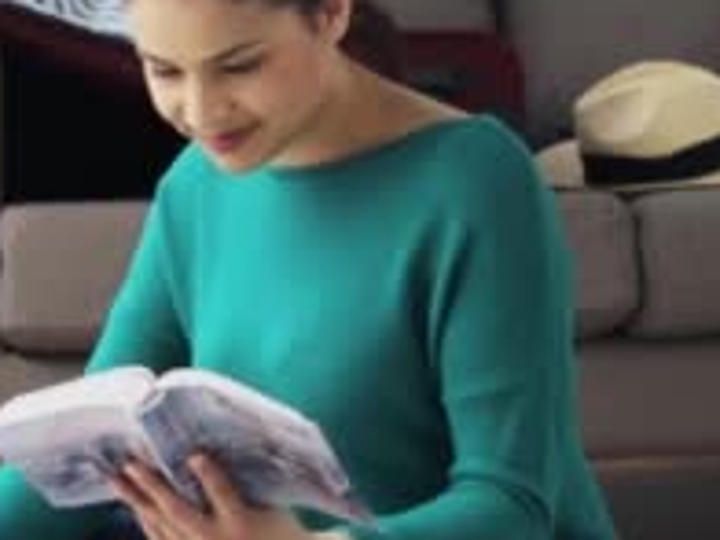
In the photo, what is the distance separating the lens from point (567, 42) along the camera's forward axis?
3973 millimetres

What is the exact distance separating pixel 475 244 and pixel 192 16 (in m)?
0.25

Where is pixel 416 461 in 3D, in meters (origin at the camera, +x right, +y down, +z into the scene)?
(0.04, 0.13, 2.08)

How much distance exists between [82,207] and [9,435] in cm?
149

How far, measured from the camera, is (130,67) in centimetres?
340

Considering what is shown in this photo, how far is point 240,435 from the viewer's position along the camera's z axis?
1767 mm

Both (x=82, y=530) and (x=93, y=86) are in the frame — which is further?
(x=93, y=86)

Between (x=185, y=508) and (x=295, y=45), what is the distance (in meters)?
0.33

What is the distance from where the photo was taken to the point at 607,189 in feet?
11.2

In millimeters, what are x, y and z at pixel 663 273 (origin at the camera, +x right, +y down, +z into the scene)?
(329, 4, 3267)

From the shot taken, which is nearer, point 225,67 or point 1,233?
point 225,67

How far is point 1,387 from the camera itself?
10.8 ft

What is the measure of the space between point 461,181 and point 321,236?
0.38 feet

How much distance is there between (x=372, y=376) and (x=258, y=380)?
0.09 m

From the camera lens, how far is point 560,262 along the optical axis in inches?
80.6

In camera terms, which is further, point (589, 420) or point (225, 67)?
point (589, 420)

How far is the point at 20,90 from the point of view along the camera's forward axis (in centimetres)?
337

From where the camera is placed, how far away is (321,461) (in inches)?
68.7

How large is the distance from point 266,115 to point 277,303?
0.19 metres

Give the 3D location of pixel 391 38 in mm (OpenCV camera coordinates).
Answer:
(30, -227, 2942)

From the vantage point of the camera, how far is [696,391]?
3309mm
